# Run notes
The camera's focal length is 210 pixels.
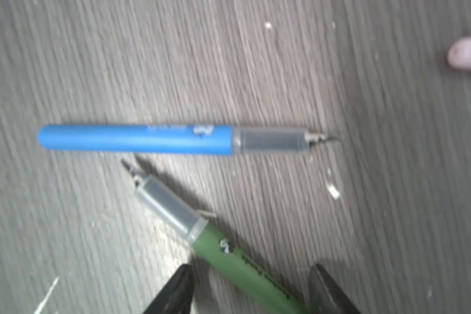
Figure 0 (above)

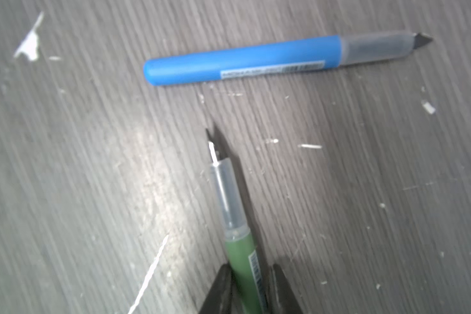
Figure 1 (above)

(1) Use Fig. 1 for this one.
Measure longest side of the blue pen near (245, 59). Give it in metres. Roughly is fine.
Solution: I'd say 0.12 m.
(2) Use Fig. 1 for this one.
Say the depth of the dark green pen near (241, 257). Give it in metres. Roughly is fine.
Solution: 0.09 m, roughly.
